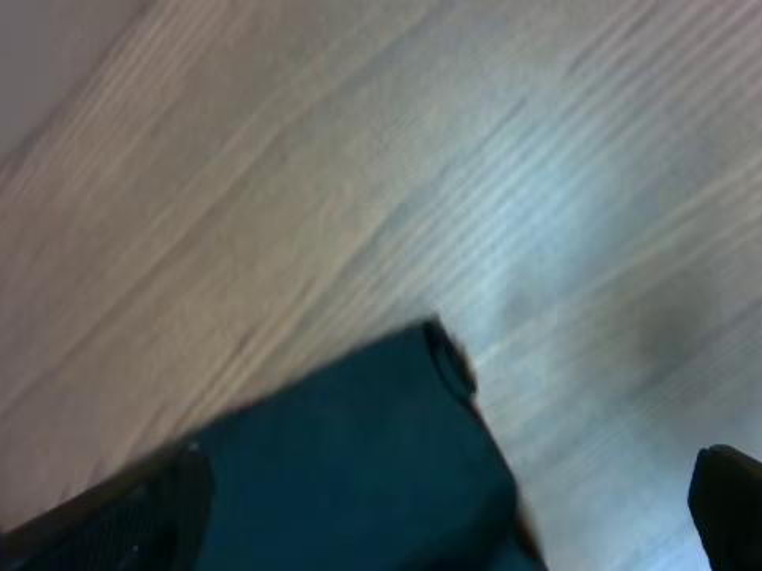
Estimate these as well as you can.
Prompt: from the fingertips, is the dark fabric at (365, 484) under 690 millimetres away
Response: yes

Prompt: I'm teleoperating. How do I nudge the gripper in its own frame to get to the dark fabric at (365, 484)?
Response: left 64 millimetres; down 218 millimetres; forward 208 millimetres

